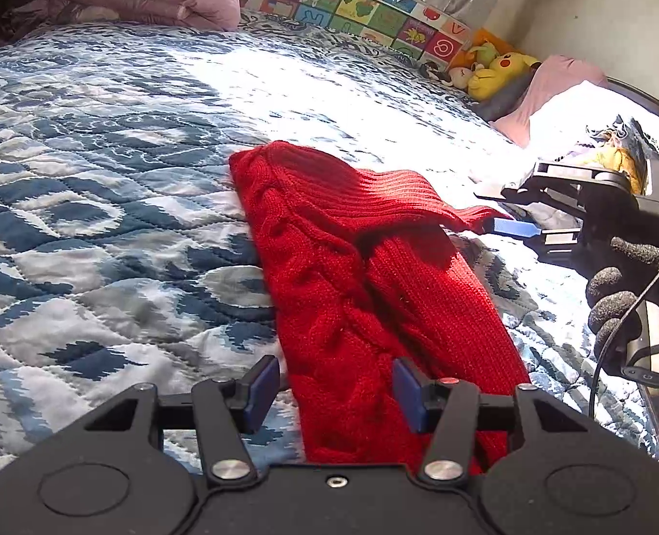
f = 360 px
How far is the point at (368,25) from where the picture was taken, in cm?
approx. 148.1 cm
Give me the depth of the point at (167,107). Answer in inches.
approx. 15.1 in
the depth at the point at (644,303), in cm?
approx. 17.8 cm
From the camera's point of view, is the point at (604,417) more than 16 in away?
nope
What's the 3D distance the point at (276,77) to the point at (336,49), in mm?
approx. 904 mm
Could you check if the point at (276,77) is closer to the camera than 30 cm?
nope
